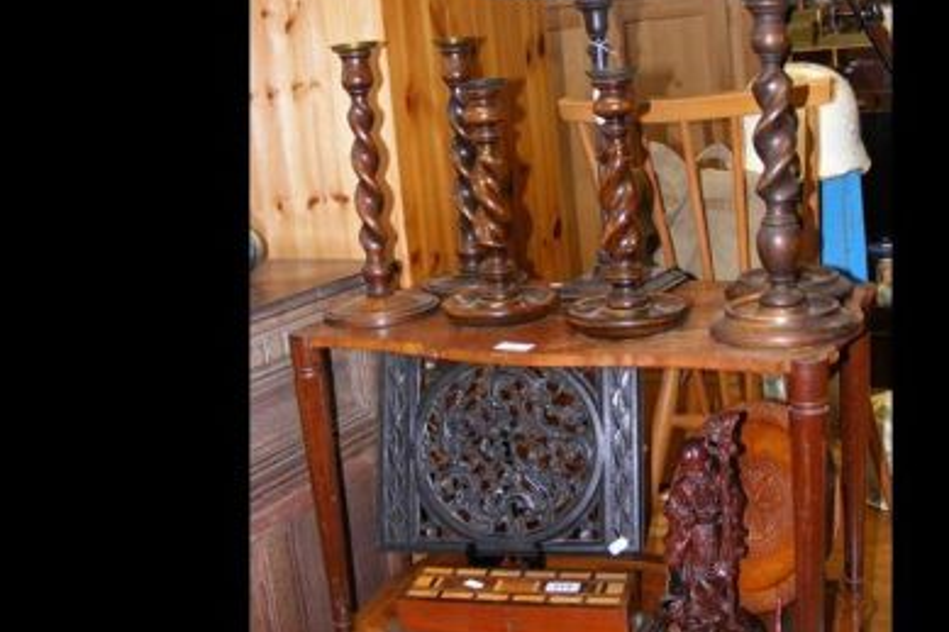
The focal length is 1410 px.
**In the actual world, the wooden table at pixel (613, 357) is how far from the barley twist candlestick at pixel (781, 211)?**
0.7 feet

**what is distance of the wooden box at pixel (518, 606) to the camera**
5.0 feet

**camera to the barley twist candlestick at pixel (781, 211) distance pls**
4.4 feet

